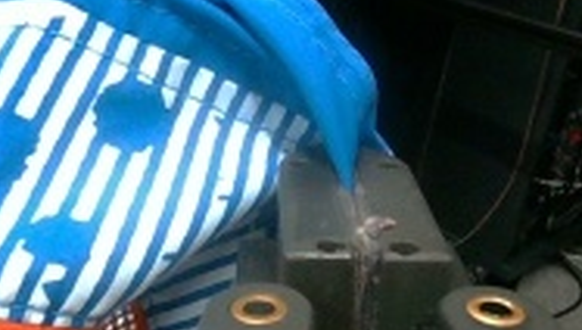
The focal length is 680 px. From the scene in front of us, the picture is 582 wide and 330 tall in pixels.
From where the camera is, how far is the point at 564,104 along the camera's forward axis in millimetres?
1881

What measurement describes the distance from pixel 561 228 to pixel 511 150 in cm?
59.0

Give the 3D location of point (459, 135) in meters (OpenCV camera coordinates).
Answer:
(0.391, -0.069, 1.592)

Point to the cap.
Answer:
(32, 188)

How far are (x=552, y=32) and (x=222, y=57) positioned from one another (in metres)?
1.159

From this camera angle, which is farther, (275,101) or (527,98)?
(527,98)

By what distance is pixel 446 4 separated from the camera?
133.4 centimetres

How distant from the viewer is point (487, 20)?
1.270 m

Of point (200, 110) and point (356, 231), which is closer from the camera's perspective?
point (356, 231)

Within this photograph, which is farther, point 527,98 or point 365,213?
point 527,98

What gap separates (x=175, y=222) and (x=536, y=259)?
6.474 feet

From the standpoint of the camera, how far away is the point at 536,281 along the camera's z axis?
194.7 cm

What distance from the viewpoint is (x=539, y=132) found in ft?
4.962

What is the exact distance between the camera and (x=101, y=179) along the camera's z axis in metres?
0.138

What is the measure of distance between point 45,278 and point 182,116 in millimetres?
40

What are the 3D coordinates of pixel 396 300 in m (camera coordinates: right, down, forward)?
(0.013, 0.017, 0.083)

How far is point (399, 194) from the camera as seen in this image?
0.105m

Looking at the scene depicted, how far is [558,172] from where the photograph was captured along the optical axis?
1888 millimetres
